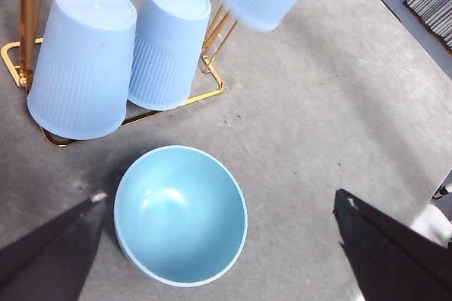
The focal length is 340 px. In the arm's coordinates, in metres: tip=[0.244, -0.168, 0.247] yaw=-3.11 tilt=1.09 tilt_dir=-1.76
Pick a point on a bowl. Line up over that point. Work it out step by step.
Bowl: at (181, 213)
Spot straight below the gripper: below the image
Offset right in the image ≈ 0.044 m
Offset up in the image ≈ 0.088 m
Image right, in the arm's axes = (cos(yaw), sin(yaw)) = (cos(-3.11), sin(-3.11)) = (-1.000, -0.032)
Image up, in the arm's axes = (-sin(yaw), cos(yaw)) = (0.032, -1.000)
Move = offset right × image right + offset up × image up = 0.044 × (-1.000, -0.032) + 0.088 × (0.032, -1.000) = (-0.041, -0.089) m
Target = tip + move = (0.244, -0.168) + (-0.041, -0.089) = (0.203, -0.257) m
Length of the move = √((-0.041)² + (-0.089)²) = 0.098 m
Lined up before moving (within 0.02 m)? 0.098 ≥ 0.02, so no
